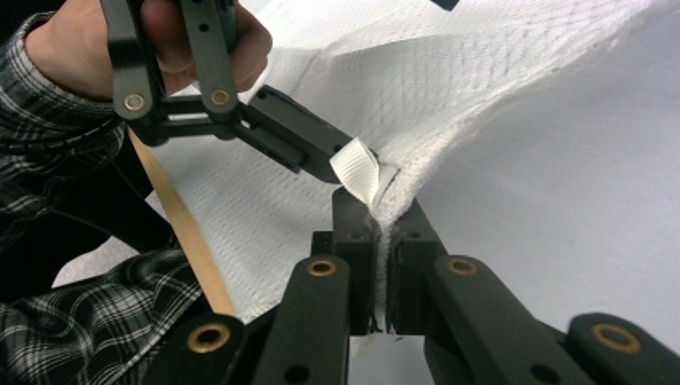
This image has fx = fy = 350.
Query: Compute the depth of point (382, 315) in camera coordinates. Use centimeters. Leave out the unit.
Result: 8.9
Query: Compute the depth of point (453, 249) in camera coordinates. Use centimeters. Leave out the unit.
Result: 16.5
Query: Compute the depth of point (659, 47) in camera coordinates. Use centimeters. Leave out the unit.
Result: 16.1
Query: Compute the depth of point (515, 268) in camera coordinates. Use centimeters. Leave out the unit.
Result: 15.0
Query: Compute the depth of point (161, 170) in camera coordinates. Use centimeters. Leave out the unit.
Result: 32.8
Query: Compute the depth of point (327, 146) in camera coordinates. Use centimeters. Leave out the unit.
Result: 12.2
